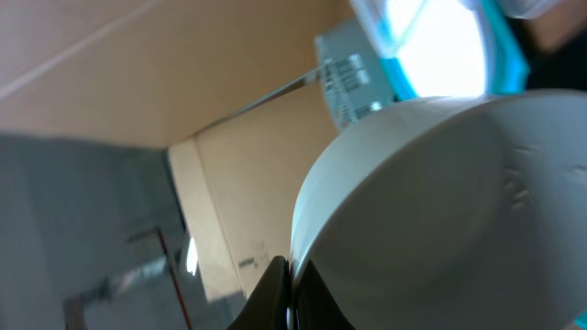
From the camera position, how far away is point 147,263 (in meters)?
3.022

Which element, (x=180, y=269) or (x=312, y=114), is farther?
(x=180, y=269)

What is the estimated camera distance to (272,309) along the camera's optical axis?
0.202 feet

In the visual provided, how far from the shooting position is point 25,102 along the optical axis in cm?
58.0

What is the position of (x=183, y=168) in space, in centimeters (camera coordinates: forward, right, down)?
(131.3, -47.2, 2.0)

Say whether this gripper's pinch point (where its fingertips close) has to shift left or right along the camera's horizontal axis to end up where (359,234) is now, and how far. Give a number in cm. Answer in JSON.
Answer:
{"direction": "right", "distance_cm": 3.3}

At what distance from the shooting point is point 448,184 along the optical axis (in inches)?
5.49

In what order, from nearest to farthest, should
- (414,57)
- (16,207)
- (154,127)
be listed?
(414,57)
(154,127)
(16,207)

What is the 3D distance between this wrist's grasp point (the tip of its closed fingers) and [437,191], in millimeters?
86

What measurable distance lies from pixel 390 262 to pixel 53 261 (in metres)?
3.493

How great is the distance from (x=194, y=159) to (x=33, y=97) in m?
0.744

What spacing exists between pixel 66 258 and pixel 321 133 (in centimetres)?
287.7

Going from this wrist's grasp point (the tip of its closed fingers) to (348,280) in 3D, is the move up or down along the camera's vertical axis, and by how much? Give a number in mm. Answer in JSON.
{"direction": "down", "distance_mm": 21}

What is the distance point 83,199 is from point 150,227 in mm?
693

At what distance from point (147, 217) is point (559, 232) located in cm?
340.1

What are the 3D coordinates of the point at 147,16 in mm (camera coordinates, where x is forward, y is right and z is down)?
(507, -247, -252)

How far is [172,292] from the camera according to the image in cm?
302.4

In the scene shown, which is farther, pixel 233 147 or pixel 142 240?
pixel 142 240

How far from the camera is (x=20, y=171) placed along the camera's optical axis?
268.0 centimetres

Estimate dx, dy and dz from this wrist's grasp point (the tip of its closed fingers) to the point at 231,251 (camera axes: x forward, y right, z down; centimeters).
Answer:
(119.9, -25.8, 34.8)

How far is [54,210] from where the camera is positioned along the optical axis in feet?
9.123

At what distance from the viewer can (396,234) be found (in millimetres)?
145

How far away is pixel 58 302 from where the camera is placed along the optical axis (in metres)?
2.671

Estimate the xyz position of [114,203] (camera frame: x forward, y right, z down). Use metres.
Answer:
(3.010, -1.799, 0.409)

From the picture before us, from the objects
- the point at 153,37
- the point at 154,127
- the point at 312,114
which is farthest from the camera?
the point at 312,114

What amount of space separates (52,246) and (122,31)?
10.095 ft

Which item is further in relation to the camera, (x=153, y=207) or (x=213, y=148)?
(x=153, y=207)
